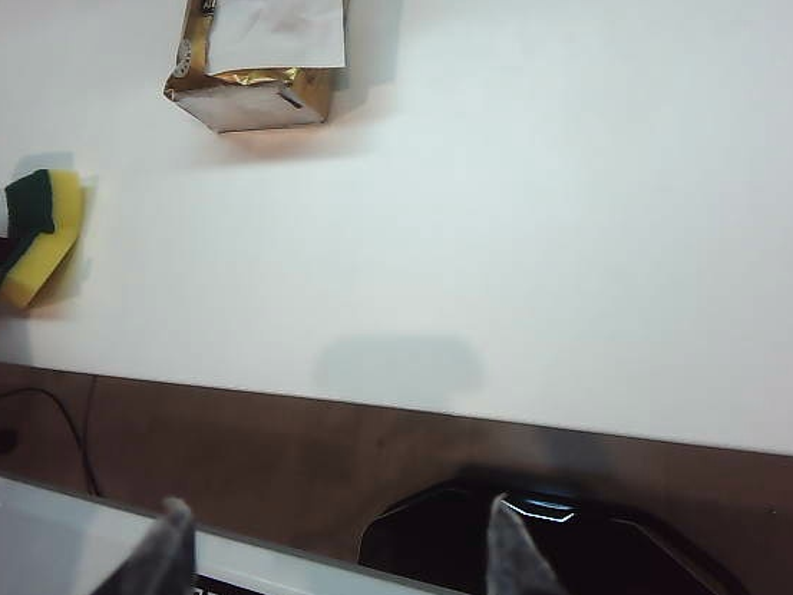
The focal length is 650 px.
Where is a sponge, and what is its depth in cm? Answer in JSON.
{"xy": [45, 200], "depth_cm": 51.5}
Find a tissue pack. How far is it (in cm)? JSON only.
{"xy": [235, 99], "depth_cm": 41.6}
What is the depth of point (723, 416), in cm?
28.3
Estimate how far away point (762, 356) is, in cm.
28.2
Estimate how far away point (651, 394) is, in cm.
29.8
